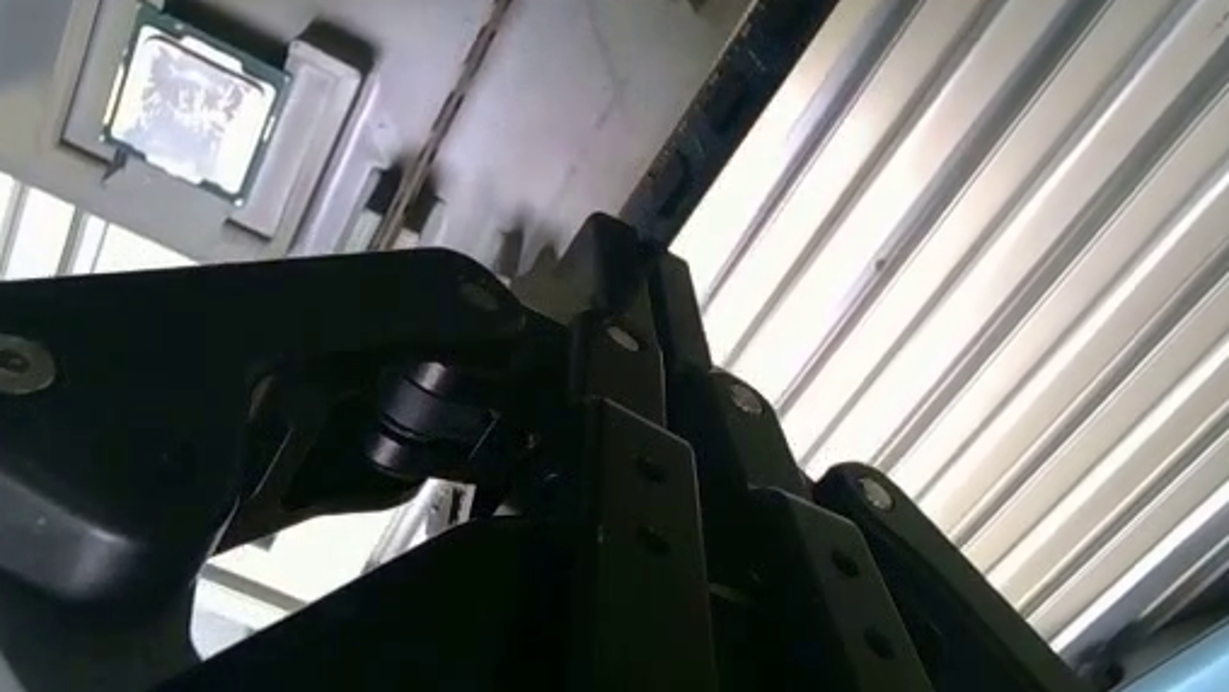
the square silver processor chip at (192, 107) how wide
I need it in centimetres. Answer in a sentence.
A grasp on the square silver processor chip at (192, 107) requires a jaw opening of about 3.6 cm.

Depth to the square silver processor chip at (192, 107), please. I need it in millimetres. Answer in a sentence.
The square silver processor chip at (192, 107) lies at roughly 224 mm from the camera.

